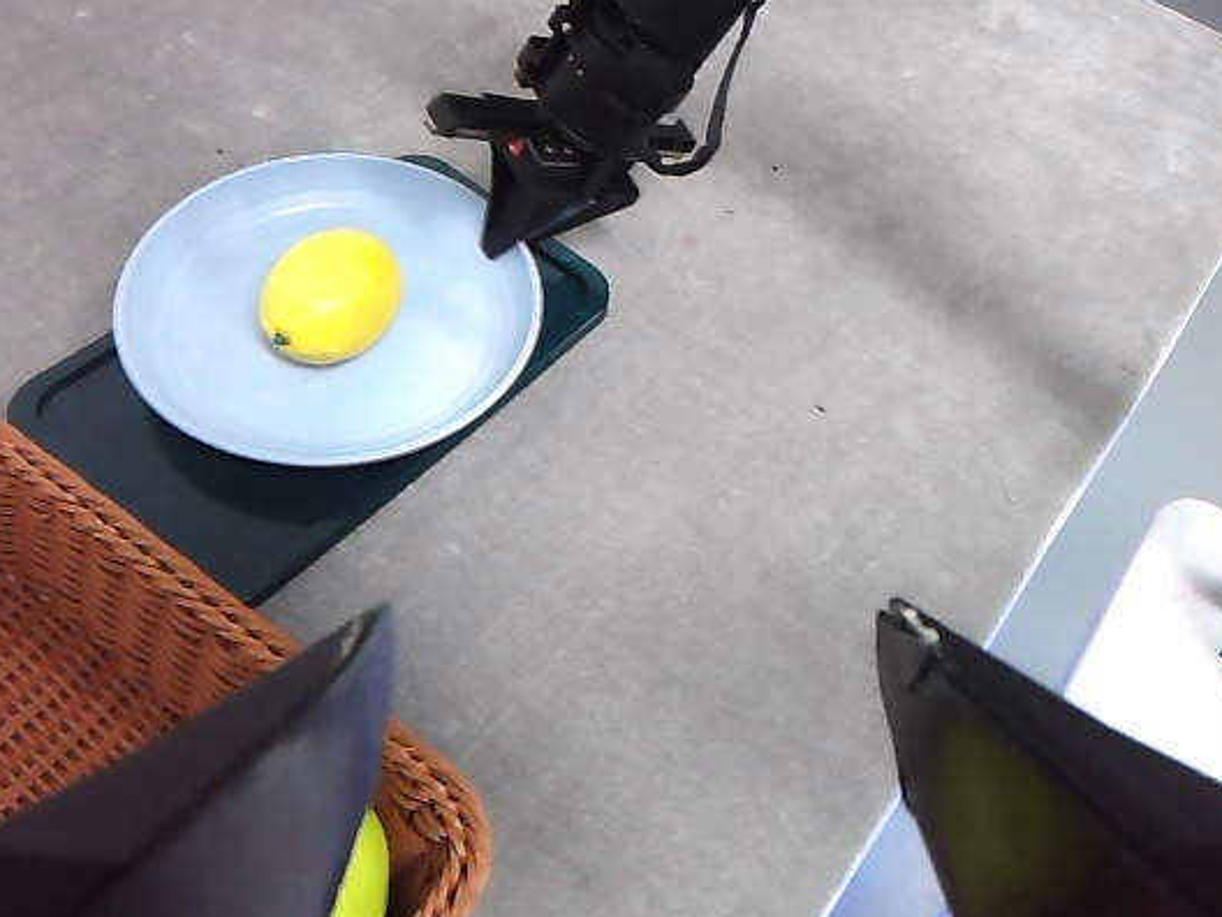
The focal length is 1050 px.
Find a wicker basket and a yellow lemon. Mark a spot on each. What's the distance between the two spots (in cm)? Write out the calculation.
Wicker basket: at (21, 610), depth ≈ 43.0 cm
Yellow lemon: at (334, 295), depth ≈ 49.2 cm
Gap in the image plane ≈ 17.4 cm
Depth gap = 49.2 − 43.0 = 6.2 cm
Distance = √(gap in the image plane² + depth gap²) = √(17.4² + 6.2²) = 18.5 cm
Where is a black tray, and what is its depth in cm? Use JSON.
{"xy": [232, 505], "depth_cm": 47.0}
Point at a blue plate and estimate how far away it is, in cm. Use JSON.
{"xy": [440, 364], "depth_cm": 52.6}
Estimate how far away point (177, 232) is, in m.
0.533
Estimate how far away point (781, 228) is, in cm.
62.1
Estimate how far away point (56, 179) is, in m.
0.578
